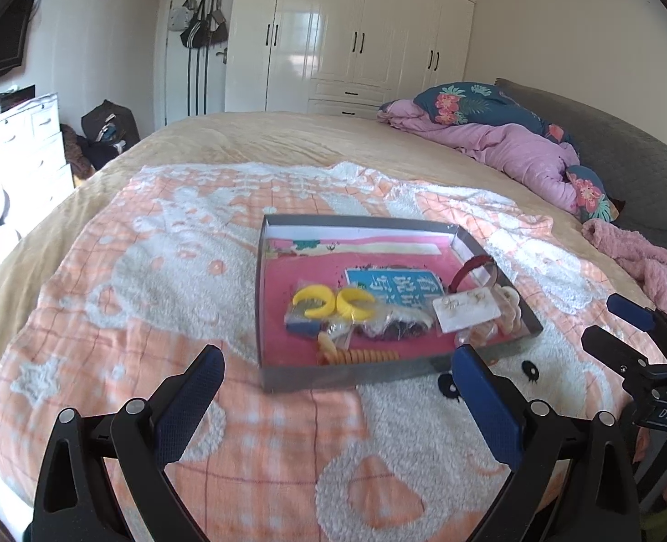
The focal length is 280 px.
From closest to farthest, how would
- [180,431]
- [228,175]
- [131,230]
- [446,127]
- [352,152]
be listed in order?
[180,431], [131,230], [228,175], [352,152], [446,127]

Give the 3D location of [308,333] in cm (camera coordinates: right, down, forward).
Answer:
(-2.2, 5.6, 24.6)

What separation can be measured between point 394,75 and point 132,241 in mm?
2797

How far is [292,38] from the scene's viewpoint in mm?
1861

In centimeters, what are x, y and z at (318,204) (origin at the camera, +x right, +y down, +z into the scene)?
(-2.7, -11.6, 48.4)

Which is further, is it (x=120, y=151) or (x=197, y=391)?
(x=120, y=151)

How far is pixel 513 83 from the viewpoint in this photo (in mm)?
1535

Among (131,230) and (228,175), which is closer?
(131,230)

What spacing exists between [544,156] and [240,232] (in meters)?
1.20

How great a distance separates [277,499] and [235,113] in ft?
5.54

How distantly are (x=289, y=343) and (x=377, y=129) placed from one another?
1.37 metres

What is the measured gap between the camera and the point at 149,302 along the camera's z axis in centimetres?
25.3

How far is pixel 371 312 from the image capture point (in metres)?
0.23

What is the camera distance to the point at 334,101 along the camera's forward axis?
2.33m

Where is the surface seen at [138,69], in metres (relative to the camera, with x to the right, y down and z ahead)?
(-1.967, -2.022, 1.742)

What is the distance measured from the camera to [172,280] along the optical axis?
28.8cm

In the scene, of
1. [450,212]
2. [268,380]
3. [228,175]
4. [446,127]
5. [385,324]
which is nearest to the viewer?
[268,380]

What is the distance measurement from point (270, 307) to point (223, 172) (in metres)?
0.43

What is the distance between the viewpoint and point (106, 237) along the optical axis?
32.5 centimetres

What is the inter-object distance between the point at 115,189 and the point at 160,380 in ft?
1.67

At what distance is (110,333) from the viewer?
21.3cm

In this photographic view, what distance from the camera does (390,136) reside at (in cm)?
122.5

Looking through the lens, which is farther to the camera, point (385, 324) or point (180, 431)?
point (385, 324)
